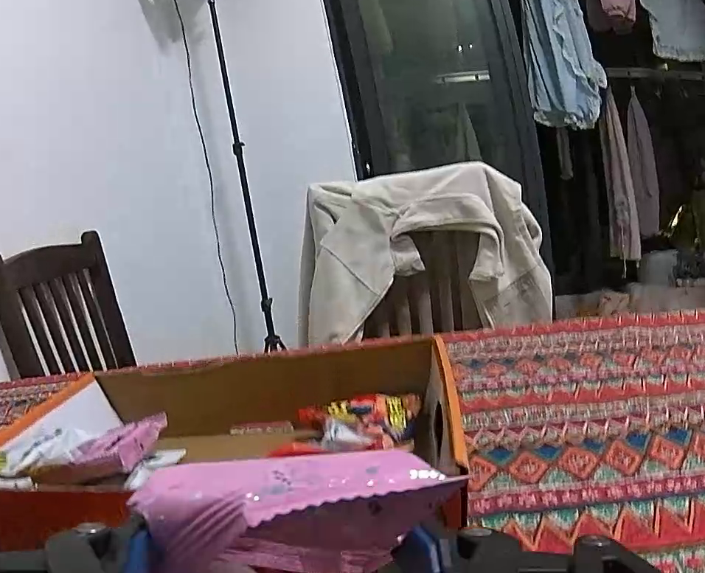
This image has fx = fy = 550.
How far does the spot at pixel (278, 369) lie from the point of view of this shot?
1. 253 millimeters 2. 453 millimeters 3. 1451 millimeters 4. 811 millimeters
2.
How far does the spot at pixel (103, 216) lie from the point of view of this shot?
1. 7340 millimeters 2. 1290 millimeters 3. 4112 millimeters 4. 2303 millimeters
2.
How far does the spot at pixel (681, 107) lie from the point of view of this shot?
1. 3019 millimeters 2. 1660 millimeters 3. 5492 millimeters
1.
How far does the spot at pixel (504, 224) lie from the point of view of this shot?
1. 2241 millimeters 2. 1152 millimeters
2.
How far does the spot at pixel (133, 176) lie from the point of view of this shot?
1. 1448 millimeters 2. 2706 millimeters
1.
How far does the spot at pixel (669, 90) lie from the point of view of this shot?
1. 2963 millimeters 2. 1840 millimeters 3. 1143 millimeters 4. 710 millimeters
1.
